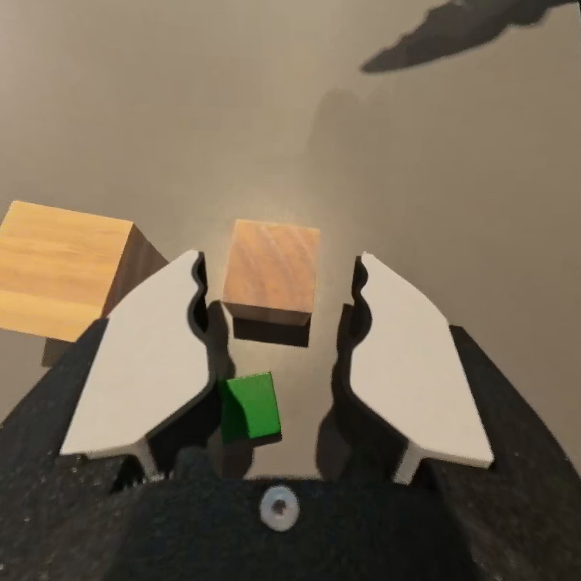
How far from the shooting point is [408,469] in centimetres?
6.6

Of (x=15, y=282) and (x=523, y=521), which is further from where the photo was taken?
(x=15, y=282)

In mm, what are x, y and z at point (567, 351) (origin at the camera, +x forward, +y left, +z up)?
(178, -143, -31)

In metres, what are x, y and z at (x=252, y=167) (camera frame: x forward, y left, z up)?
(0.196, 0.024, 0.074)

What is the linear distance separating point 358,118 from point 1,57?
23.6cm

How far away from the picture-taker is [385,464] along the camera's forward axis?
0.07 meters

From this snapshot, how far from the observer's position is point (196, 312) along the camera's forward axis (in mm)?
96

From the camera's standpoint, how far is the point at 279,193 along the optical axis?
0.19 m

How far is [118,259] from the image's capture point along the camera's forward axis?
126 millimetres

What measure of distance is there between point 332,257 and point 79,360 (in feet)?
0.44

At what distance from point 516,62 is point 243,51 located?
186mm

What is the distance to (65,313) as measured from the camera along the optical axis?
0.12 m

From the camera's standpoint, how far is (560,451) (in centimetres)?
6.4

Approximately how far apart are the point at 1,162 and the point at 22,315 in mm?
132

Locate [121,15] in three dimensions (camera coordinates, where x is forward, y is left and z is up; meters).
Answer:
(0.221, 0.118, 0.191)

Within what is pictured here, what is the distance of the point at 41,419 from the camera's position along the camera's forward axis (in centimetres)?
6.4

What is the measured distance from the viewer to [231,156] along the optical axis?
19.8 centimetres

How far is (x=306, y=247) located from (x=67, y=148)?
0.17 meters

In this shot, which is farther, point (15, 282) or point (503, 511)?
point (15, 282)

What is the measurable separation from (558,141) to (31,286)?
11.63 inches
